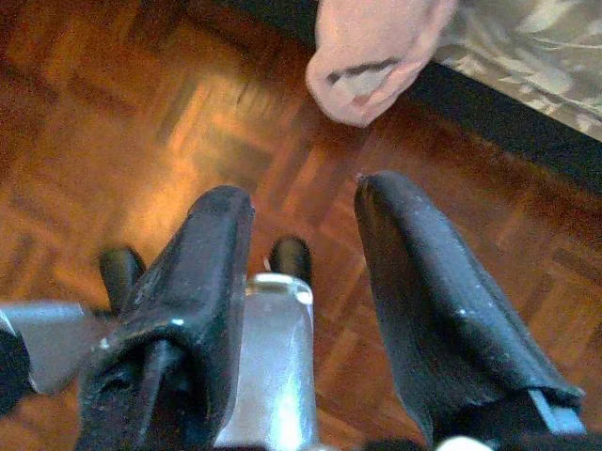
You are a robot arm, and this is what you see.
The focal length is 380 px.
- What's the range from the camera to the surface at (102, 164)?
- 659 millimetres
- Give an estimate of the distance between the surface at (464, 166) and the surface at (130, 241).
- 608 millimetres
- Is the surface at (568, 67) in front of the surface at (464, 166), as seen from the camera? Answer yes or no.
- yes
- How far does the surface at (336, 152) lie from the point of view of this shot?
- 663 millimetres
